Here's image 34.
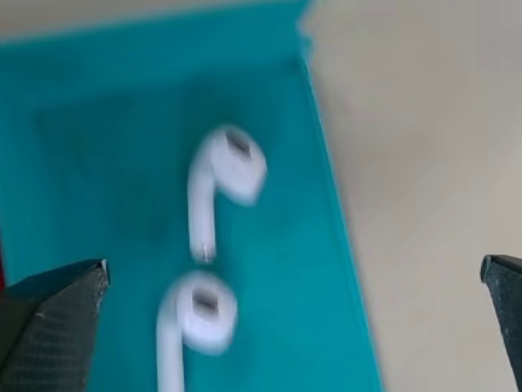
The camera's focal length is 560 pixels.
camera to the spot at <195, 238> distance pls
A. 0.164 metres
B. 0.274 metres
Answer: A
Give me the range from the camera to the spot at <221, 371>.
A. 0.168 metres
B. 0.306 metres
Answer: A
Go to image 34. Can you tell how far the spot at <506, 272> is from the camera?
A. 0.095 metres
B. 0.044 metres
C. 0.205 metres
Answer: A
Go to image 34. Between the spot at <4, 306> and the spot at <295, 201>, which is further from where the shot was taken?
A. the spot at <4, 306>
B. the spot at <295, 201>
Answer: B
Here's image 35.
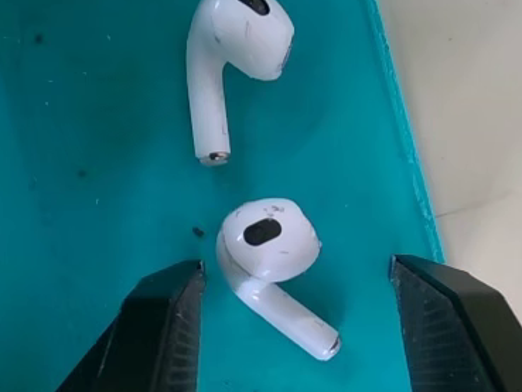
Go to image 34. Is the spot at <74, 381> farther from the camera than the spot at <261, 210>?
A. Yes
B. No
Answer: B
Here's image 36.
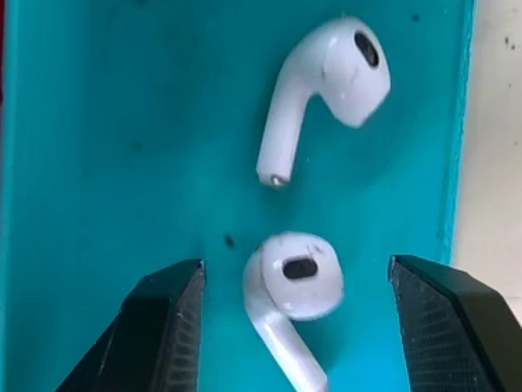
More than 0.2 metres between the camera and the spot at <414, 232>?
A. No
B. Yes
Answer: A
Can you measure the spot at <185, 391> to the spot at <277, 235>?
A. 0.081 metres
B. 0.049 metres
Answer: B
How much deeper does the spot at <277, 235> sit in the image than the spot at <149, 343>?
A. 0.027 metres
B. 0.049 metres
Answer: B
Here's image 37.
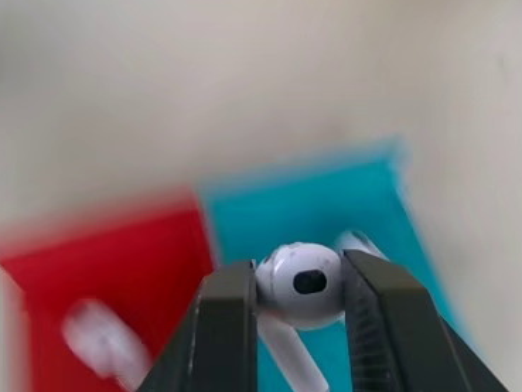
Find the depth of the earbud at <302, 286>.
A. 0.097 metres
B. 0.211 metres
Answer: A
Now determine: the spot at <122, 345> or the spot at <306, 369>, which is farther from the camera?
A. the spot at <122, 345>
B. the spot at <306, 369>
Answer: A
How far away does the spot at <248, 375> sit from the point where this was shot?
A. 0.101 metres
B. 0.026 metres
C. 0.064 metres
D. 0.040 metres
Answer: C
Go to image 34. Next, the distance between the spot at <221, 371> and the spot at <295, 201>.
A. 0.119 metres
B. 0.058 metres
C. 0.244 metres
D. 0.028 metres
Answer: B
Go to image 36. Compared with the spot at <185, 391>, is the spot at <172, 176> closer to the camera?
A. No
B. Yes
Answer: A
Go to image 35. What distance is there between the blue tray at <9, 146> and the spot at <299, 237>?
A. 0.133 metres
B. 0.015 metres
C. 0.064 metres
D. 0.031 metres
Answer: C
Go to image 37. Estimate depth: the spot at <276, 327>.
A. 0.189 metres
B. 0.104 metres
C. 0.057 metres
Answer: B
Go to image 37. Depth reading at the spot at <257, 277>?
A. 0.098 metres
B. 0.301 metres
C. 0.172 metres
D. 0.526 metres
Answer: A
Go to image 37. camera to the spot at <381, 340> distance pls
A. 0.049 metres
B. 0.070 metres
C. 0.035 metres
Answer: B
